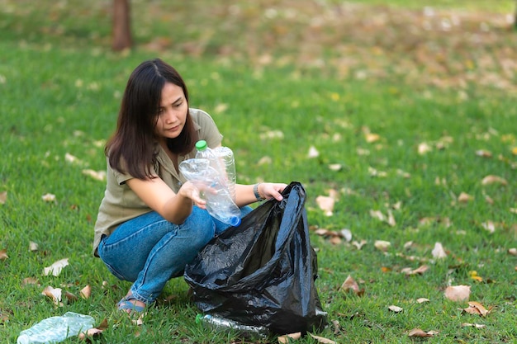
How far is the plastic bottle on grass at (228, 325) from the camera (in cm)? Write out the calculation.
Edges: (196, 318), (268, 334)
Real span: about 30.6 cm
Span in pixels = sqrt((268 - 196)^2 + (334 - 318)^2) = 74 px
Focal length: about 1400 px
Depth = focal length * real span / span in pixels = 1400 * 30.6 / 74 = 578.9 cm
